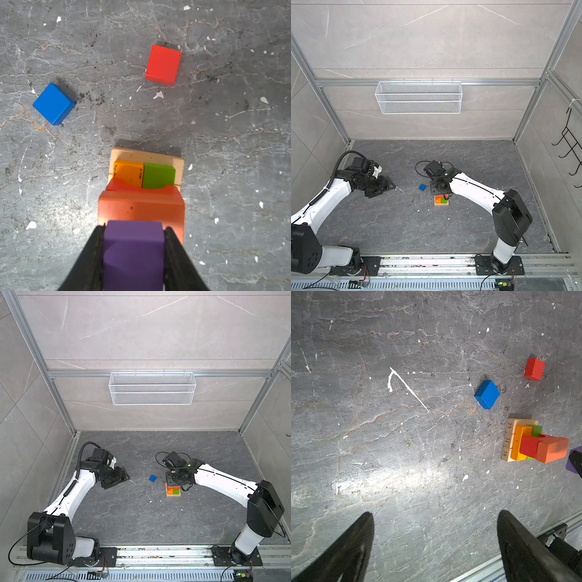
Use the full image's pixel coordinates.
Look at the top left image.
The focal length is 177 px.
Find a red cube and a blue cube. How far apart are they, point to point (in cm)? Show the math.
Red cube: at (163, 65), depth ≈ 17.4 cm
Blue cube: at (54, 103), depth ≈ 18.0 cm
Offset in the image plane ≈ 11.6 cm
Depth offset = 18.0 − 17.4 = 0.6 cm
Total distance = √(offset in the image plane² + depth offset²) = √(11.6² + 0.6²) = 11.6 cm
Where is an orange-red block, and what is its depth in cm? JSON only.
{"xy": [140, 208], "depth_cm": 12.1}
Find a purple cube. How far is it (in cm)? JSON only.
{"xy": [133, 251], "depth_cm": 8.4}
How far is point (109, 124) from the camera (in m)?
0.194
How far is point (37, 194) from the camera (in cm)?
20.0
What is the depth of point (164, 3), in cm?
18.7
